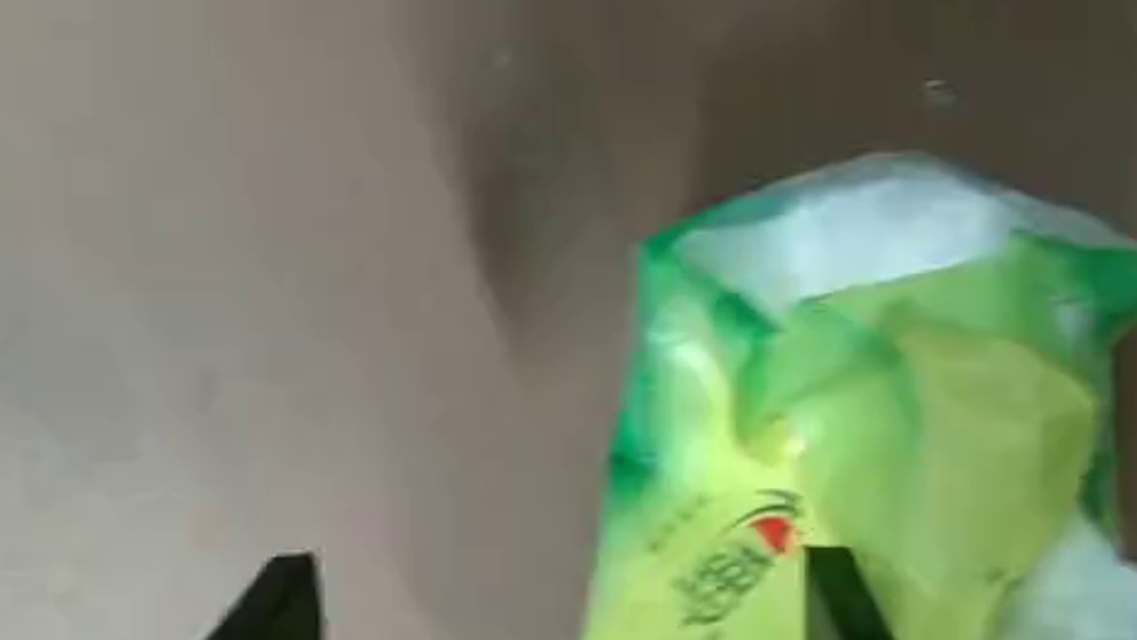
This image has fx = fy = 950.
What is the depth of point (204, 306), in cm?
19.6
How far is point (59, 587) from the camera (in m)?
0.20
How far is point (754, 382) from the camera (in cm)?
14.8
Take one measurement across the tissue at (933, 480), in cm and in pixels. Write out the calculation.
Actual span ≈ 9.0 cm
Endpoints: (602, 499), (1117, 470)
Span in pixels = sqrt((1117 - 602)^2 + (499 - 470)^2) = 516 px
